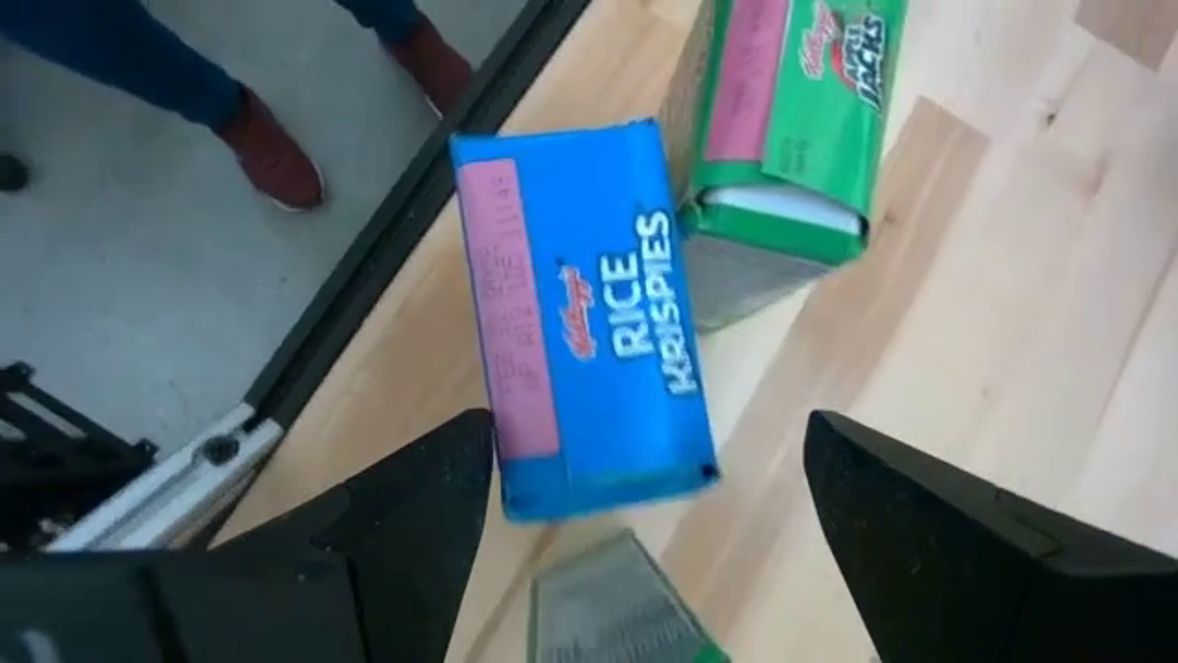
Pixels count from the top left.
1. What does the small blue cardboard cereal box measure across?
38 millimeters
2. What would the small blue cardboard cereal box measure tip to tip?
70 millimeters
3. Give the depth of the small blue cardboard cereal box relative to the camera.
108 millimeters
